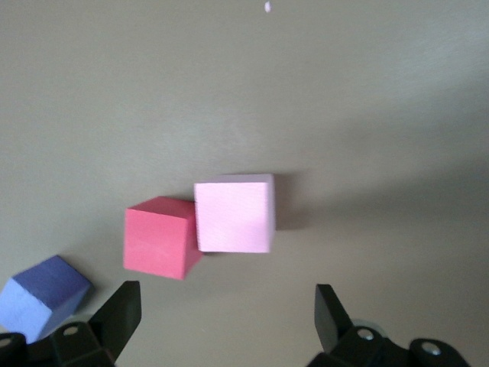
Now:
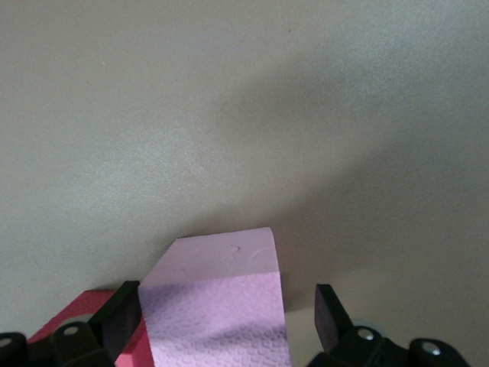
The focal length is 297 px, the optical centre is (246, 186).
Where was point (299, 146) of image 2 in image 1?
[301, 131]
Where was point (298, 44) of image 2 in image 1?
[311, 70]
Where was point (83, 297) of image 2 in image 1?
[157, 198]
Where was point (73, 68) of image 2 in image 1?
[179, 63]
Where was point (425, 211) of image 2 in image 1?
[373, 185]
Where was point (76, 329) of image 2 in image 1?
on the gripper
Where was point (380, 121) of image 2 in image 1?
[353, 124]
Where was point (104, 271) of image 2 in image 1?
[171, 185]
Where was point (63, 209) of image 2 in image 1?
[156, 144]
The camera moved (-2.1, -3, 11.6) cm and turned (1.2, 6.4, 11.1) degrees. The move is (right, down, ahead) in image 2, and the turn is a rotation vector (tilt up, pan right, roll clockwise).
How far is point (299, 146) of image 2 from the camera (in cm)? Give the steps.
Same point in image 1: (301, 131)
Lens distortion: small
Without the rotation = (301, 131) rotated by (-1.2, -6.4, -11.1) degrees = (257, 132)
Shift in x = 257 - 299 = -42 px
Pixels from centre = 257 - 246 = 11 px
Depth = (focal length * move right - pixels from centre * move ahead) / shift = (297 * (-2.1) - 11 * 11.6) / (-42) = (-623.7 - 127.6) / (-42) = -751.3 / (-42) = 17.9 cm
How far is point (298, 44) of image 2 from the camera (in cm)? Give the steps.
Same point in image 1: (311, 70)
Lens distortion: small
Without the rotation = (311, 70) rotated by (-1.2, -6.4, -11.1) degrees = (254, 72)
Shift in x = 254 - 298 = -44 px
Pixels from centre = 254 - 246 = 8 px
Depth = (focal length * move right - pixels from centre * move ahead) / shift = (297 * (-2.1) - 8 * 11.6) / (-44) = (-623.7 - 92.8) / (-44) = -716.5 / (-44) = 16.3 cm
